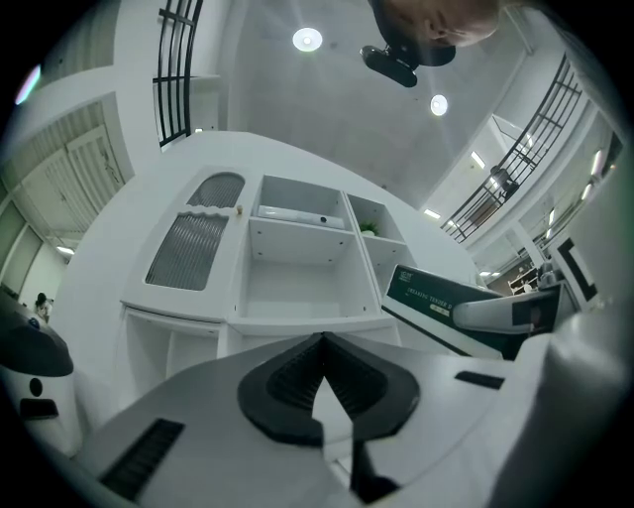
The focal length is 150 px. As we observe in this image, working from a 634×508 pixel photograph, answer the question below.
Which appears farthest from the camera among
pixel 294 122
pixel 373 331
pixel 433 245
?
pixel 294 122

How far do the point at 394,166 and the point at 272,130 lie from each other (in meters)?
2.886

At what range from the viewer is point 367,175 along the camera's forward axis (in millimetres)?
3228

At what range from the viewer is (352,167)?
314.7 centimetres

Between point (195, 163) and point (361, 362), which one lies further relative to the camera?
point (195, 163)

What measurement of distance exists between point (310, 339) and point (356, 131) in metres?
3.716

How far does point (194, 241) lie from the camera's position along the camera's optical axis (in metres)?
0.337

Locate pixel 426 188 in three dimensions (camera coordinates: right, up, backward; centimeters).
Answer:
(284.3, 180.0, -325.7)

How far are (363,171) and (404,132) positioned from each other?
1.263m

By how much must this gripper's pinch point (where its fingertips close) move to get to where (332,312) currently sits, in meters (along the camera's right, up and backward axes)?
(0.049, -0.182, -0.494)

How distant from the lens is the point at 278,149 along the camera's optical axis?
1.569 metres

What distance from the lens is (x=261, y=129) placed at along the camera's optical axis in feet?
8.617

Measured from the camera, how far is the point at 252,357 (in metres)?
0.067

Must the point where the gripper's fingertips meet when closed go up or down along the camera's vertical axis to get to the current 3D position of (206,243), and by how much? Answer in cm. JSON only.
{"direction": "up", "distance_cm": 8.7}

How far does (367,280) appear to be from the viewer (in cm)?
46.1

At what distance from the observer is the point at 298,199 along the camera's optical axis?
2.455 ft

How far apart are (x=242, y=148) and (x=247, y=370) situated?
1.960 m

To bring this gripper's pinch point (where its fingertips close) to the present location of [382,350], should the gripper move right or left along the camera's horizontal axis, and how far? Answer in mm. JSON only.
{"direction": "right", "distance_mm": 28}

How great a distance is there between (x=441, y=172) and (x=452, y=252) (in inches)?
114.47

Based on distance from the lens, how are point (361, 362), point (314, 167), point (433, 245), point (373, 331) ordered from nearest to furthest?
point (361, 362) → point (373, 331) → point (433, 245) → point (314, 167)

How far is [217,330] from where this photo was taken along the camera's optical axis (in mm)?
263

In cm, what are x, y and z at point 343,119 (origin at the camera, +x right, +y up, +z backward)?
(50.1, 279.7, -241.7)

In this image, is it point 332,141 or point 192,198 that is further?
point 332,141

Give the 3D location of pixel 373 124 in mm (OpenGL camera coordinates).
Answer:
(1127, 2691, -2374)

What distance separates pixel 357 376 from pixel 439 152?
14.440 ft

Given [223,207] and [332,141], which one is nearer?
[223,207]

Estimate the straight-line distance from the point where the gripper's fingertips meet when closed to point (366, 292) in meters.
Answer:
0.382
